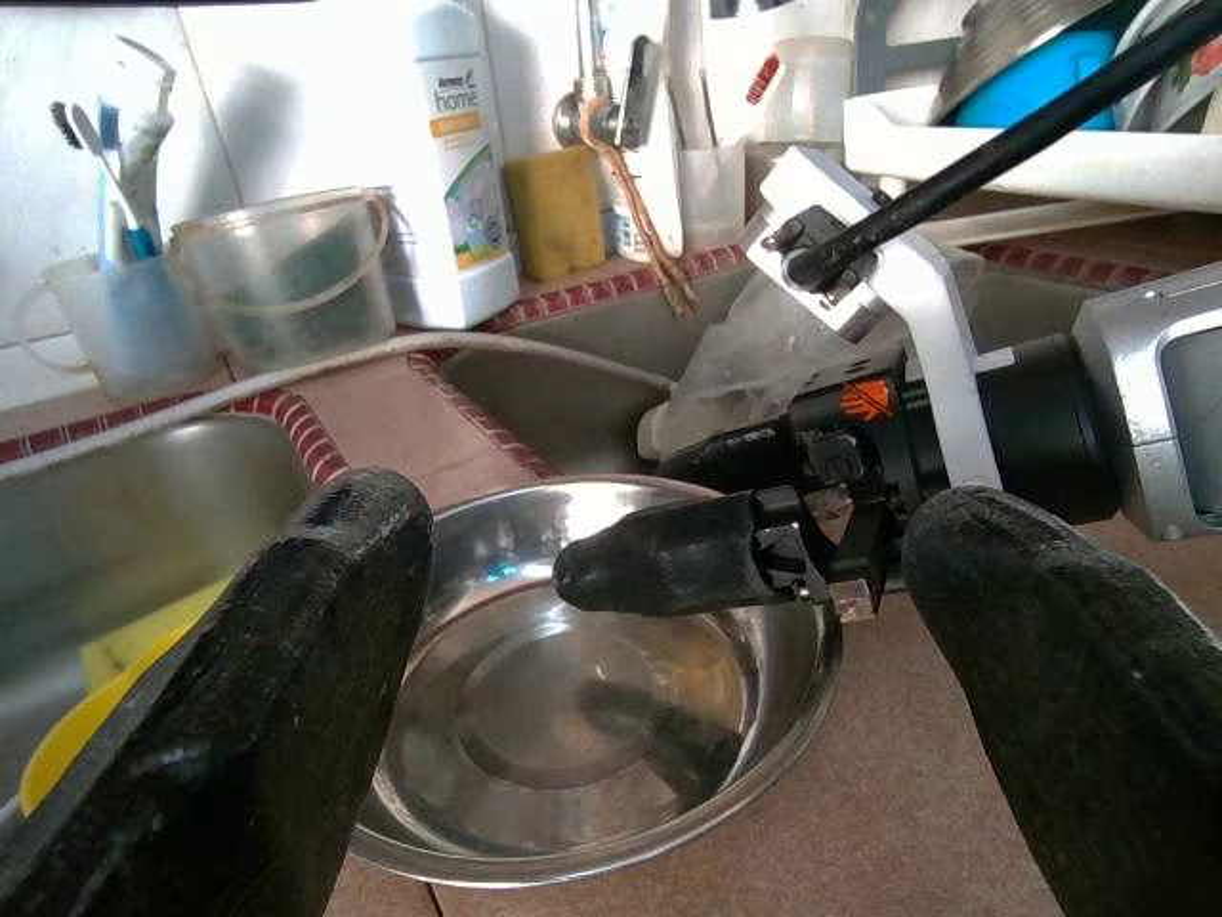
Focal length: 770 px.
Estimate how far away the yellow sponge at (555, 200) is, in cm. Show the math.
Physical span ≈ 8.7 cm
Edges: (547, 154), (569, 272)
Span in pixels = sqrt((569 - 547)^2 + (272 - 154)^2) = 120 px
Distance = focal length * physical span / span in pixels = 770 * 8.7 / 120 = 55.8 cm
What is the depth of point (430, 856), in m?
0.159
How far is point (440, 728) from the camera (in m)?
0.209
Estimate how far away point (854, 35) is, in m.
0.641
